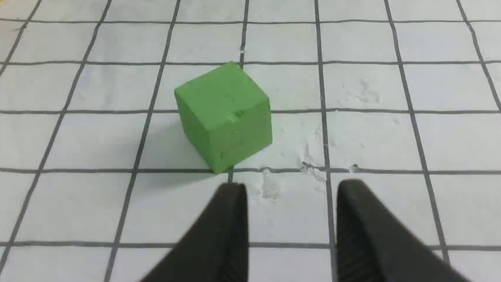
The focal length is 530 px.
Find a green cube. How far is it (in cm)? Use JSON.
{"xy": [224, 115], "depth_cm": 24.0}
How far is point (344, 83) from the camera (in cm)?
30.1
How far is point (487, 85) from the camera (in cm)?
29.5
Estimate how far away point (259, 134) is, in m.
0.258
